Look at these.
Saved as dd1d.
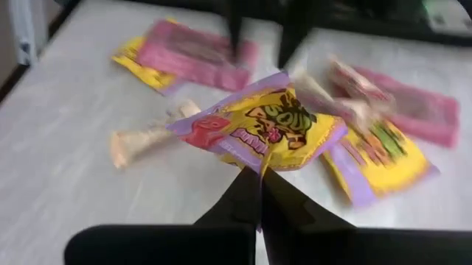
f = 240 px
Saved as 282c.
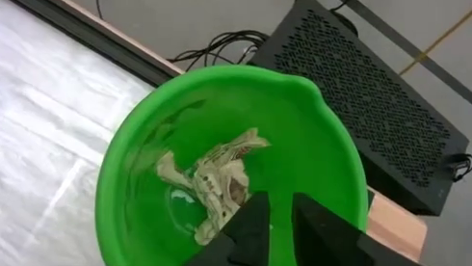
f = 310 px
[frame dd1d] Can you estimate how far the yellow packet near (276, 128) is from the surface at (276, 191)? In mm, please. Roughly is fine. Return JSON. {"estimate_mm": 36}
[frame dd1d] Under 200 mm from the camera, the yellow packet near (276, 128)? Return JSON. {"estimate": true}
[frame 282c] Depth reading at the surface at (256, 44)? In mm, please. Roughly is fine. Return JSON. {"estimate_mm": 855}
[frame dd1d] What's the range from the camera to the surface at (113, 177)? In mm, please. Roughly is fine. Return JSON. {"estimate_mm": 190}
